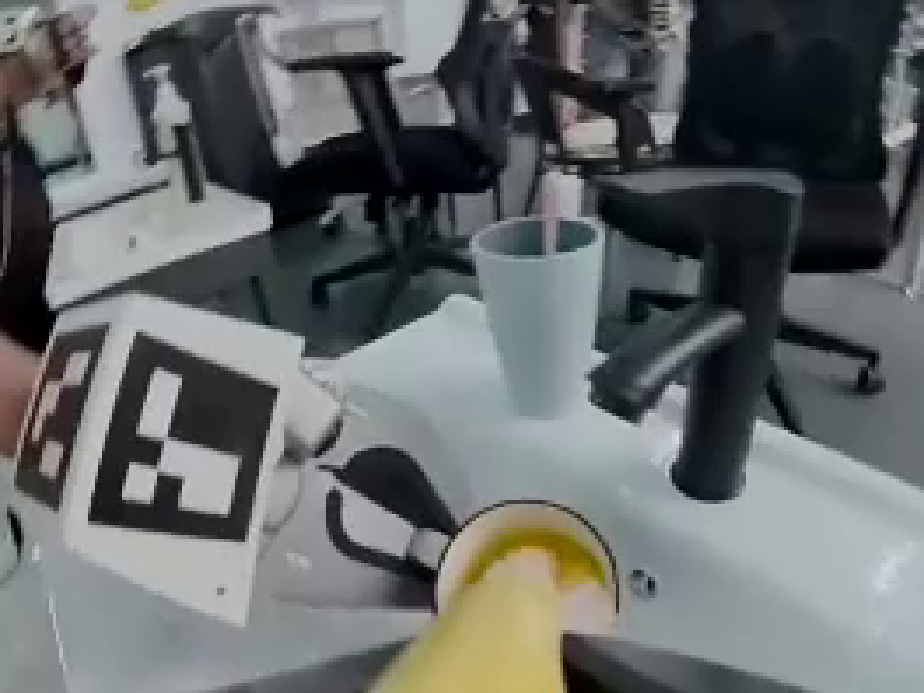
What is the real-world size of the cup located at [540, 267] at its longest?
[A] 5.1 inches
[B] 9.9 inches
[A]
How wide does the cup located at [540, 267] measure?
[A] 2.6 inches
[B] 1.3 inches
[A]
